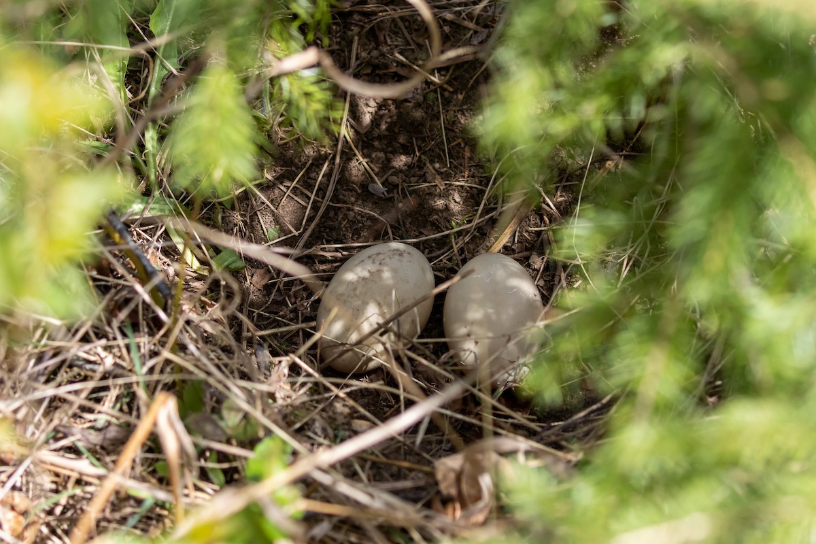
(1) 0.03 metres wide hole, the egg near (492, 315) pass or not
Solution: no
(2) How broad is the smooth pale egg near (372, 306)?
Solution: approximately 0.045 metres
(3) How far does the smooth pale egg near (372, 306) extend at its longest?
Solution: approximately 0.064 metres
